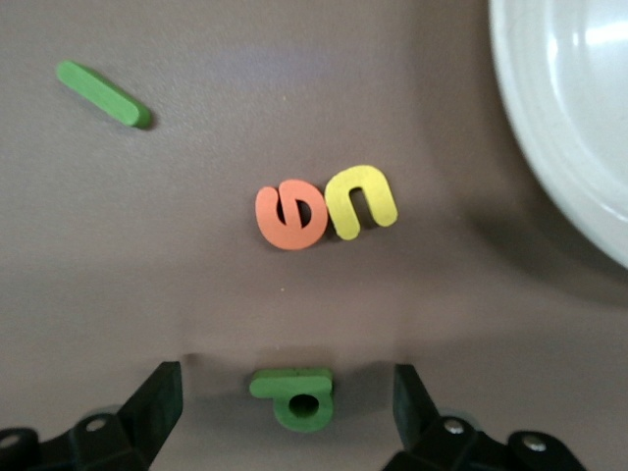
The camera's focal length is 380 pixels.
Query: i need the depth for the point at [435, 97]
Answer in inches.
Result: Approx. 5.3 inches.
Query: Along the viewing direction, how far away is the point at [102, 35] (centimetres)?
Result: Approx. 13.6 centimetres.
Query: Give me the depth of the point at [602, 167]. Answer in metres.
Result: Approx. 0.127 metres.
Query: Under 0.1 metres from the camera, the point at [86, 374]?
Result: No.
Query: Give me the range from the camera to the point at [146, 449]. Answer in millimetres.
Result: Approx. 119 millimetres.
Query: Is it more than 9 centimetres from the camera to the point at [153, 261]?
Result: Yes.
